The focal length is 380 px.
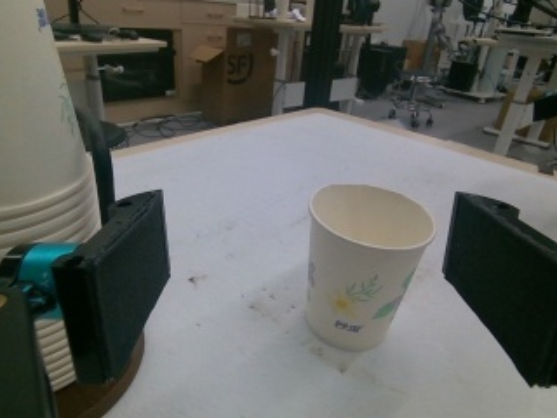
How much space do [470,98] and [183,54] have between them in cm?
358.7

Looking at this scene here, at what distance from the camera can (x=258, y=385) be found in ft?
0.648

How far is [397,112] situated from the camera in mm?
3445

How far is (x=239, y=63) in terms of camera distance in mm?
2483

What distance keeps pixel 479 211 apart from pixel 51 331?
16.7cm

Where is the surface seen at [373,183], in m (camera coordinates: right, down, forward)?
(0.112, -0.030, 0.448)

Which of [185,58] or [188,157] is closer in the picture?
[188,157]

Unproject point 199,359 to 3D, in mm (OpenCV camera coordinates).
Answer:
(-44, 83, 208)

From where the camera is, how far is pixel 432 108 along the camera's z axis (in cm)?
390.0

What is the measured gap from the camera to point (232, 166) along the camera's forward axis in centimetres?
45.9

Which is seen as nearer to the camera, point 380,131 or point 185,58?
point 380,131

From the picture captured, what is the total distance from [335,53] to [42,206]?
4.773 ft

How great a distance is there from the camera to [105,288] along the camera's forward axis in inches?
2.71

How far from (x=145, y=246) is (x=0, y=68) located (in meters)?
0.079

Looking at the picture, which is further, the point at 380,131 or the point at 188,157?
the point at 380,131

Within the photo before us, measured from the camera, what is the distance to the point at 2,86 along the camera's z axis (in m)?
0.114

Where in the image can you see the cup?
[366,262]

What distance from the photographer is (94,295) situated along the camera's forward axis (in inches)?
2.61
